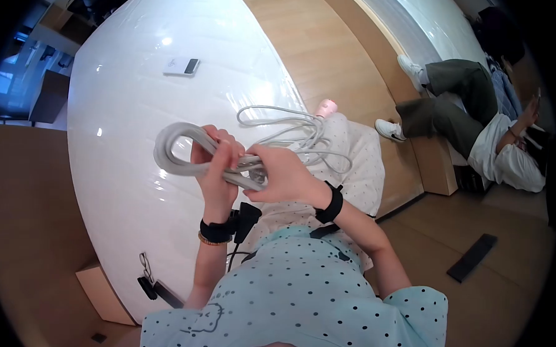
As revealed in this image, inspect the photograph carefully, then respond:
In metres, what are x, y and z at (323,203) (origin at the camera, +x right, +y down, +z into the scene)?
(0.071, 0.046, 0.287)

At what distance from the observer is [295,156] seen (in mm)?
310

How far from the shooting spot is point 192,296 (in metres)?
0.266

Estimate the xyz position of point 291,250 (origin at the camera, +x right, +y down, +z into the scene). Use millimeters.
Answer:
(23, 127, 298)

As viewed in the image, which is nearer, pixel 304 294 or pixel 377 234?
pixel 304 294

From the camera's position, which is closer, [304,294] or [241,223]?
[304,294]

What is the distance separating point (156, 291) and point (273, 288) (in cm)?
73.3

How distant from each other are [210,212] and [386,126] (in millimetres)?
1062

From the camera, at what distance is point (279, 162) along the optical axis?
285 millimetres

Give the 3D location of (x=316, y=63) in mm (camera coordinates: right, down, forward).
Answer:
(246, -690, 1042)

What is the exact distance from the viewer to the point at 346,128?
1.698 ft

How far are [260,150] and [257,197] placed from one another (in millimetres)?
72

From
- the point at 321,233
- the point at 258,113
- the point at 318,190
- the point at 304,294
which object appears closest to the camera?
the point at 304,294

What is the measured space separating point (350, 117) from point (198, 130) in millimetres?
983

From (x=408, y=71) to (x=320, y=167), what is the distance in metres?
0.824

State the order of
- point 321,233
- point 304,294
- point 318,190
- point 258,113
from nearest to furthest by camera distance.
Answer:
point 304,294 → point 318,190 → point 321,233 → point 258,113

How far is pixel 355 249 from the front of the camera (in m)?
0.388

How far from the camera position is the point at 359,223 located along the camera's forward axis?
1.014ft

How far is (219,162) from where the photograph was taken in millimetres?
216

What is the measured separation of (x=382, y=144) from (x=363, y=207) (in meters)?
0.756

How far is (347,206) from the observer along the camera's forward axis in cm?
32.0

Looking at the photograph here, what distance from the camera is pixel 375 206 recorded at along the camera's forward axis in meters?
0.482

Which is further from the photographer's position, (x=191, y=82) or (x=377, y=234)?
(x=191, y=82)
